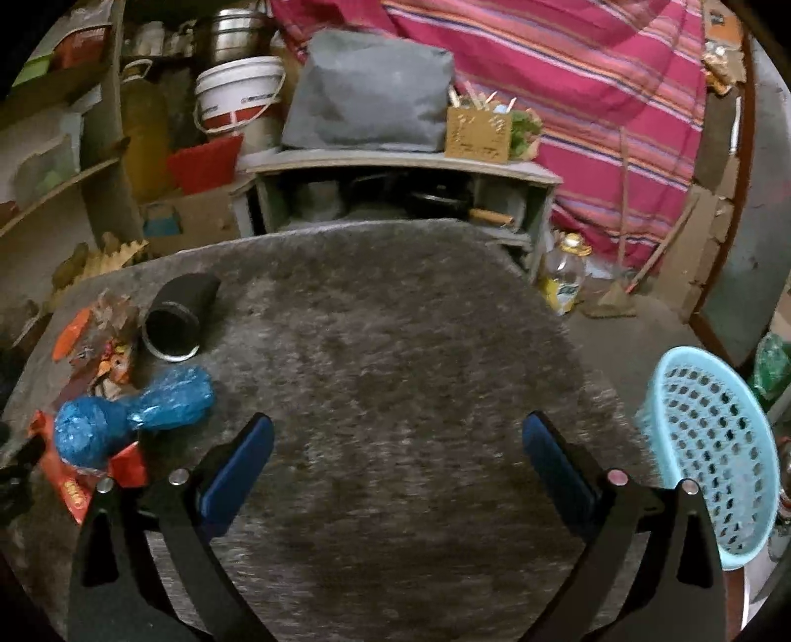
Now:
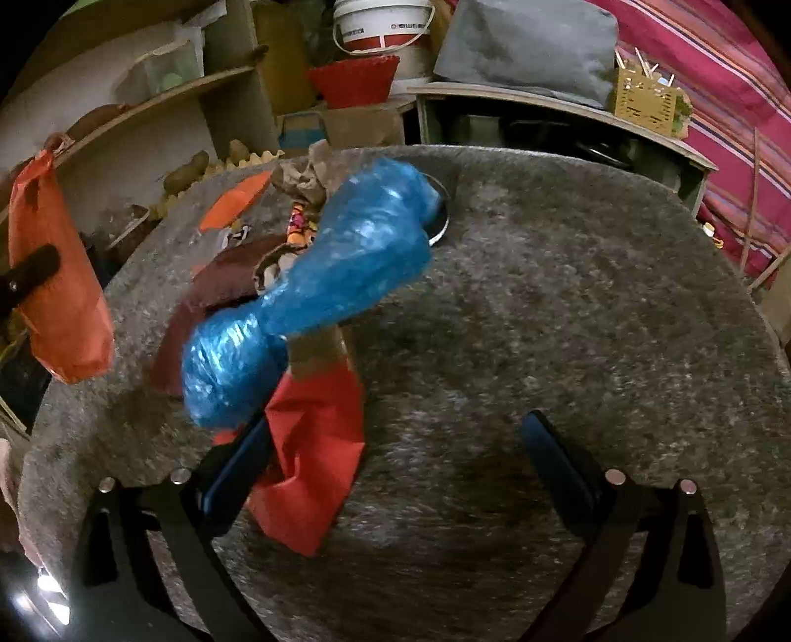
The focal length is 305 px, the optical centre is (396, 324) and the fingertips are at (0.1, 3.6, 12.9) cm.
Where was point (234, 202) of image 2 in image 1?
[69, 336]
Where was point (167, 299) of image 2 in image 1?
[50, 404]
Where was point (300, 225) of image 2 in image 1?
[108, 353]
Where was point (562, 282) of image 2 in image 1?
[280, 372]
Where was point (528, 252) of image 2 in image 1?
[262, 347]
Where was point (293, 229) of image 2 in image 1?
[103, 358]
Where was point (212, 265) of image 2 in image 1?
[70, 380]
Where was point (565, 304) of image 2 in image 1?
[274, 392]
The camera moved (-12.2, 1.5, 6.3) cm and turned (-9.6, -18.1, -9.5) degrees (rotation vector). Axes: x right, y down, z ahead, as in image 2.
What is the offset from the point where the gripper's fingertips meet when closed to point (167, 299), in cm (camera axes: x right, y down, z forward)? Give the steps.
Match in image 1: (50, 404)
Lens distortion: too large to triangulate
Estimated depth ≈ 20.4 cm
Right of the camera ≈ -19.4 cm
Down from the camera ≈ -2.1 cm
Offset = (right, down, depth) − fingertips = (-19.4, -2.1, 20.4) − (0.1, 3.6, 12.9) = (-19.5, -5.7, 7.5) cm
Between the fingers? no
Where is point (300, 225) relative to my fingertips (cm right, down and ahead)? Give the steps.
Match in image 1: (108, 353)
Lens distortion: too large to triangulate
Estimated depth ≈ 18.1 cm
Right of the camera ≈ -6.2 cm
Down from the camera ≈ -6.3 cm
Offset = (right, down, depth) − fingertips = (-6.2, -6.3, 18.1) − (0.1, 3.6, 12.9) = (-6.3, -9.9, 5.2) cm
Between the fingers? no
